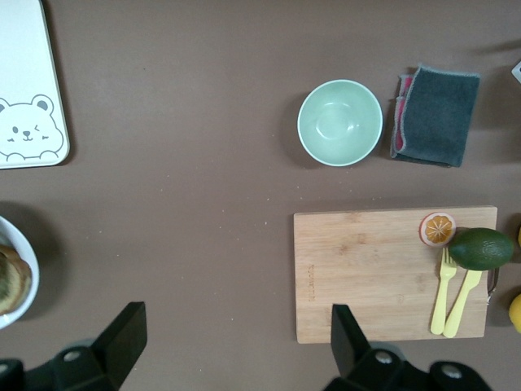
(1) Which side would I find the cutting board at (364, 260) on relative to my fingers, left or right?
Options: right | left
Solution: right
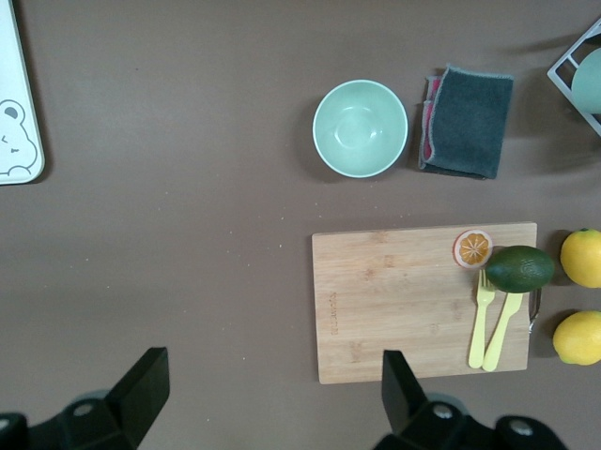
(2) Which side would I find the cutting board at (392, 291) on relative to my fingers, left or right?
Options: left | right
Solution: right
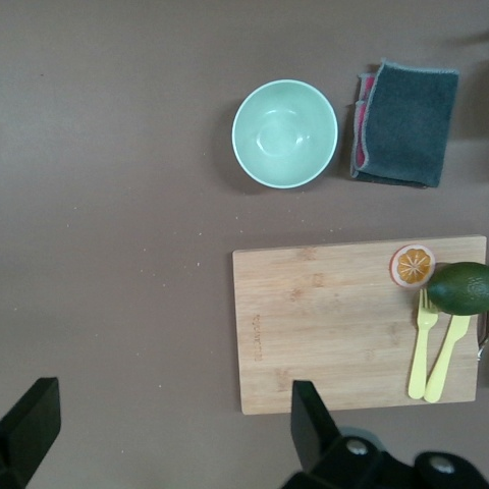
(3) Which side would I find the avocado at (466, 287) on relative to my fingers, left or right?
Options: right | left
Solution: right
